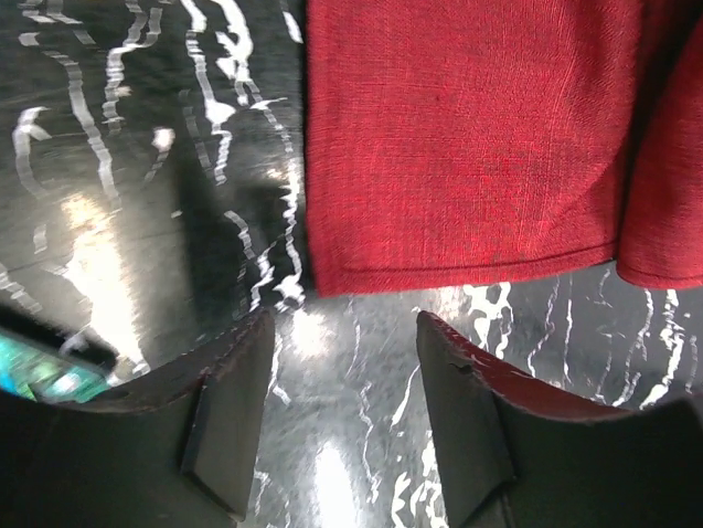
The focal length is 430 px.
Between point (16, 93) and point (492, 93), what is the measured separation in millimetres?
170

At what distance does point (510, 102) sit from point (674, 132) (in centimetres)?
6.9

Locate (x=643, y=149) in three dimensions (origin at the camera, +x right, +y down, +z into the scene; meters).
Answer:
(0.133, -0.052, 0.193)

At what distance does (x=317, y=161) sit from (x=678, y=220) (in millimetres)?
159

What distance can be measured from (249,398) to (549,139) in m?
0.170

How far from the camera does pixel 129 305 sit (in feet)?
0.512

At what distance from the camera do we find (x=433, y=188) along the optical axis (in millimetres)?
183

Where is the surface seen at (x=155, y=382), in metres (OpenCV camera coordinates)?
(-0.038, 0.023, 0.083)

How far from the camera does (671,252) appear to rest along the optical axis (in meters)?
0.193

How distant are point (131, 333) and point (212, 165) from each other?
0.069m

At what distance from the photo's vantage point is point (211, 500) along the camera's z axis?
0.271 ft

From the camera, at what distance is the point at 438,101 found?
0.569ft

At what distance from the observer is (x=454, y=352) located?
0.107m

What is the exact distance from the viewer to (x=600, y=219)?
215mm

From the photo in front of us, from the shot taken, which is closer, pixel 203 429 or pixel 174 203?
pixel 203 429

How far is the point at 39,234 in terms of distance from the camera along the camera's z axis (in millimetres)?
142

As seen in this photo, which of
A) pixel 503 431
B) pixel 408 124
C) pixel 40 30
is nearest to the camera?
pixel 503 431

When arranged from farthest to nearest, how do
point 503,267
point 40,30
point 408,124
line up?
point 503,267 → point 408,124 → point 40,30

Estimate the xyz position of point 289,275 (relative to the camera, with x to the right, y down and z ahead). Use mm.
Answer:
(-25, 5, 173)

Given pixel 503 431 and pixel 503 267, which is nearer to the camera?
pixel 503 431

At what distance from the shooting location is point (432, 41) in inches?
6.59

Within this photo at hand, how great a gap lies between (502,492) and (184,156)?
138mm

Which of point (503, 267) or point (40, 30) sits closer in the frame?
point (40, 30)
